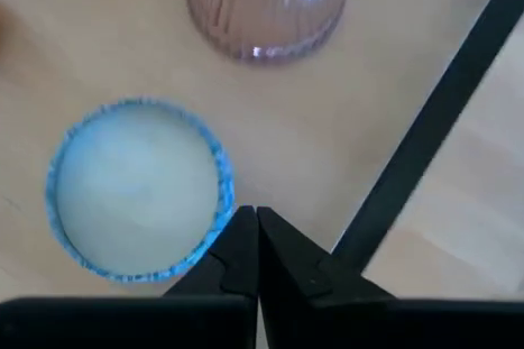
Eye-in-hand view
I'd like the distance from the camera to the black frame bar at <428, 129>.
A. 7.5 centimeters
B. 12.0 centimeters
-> B.
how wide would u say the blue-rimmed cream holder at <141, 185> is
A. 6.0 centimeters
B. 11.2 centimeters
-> A.
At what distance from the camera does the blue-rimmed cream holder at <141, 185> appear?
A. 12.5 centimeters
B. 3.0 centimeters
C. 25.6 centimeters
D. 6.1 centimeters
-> A.
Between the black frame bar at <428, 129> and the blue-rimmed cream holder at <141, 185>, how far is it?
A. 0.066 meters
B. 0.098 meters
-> B.
